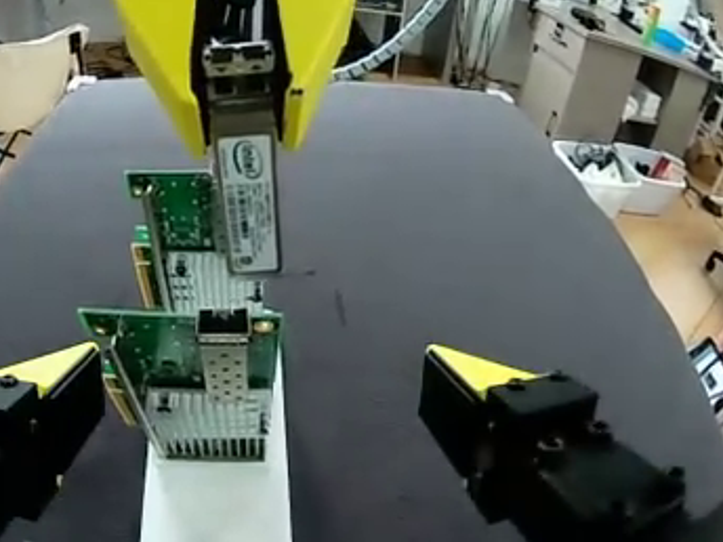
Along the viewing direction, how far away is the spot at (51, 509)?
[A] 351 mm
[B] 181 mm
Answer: [B]
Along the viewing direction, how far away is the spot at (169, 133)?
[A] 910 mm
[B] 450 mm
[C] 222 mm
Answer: [B]
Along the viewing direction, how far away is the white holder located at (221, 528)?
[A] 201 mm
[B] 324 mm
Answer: [A]
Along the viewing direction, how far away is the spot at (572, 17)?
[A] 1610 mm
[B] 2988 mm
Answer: [A]
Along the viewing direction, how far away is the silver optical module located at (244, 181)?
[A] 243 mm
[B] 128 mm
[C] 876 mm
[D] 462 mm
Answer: [B]
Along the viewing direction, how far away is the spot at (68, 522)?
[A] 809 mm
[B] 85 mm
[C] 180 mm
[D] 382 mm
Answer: [C]
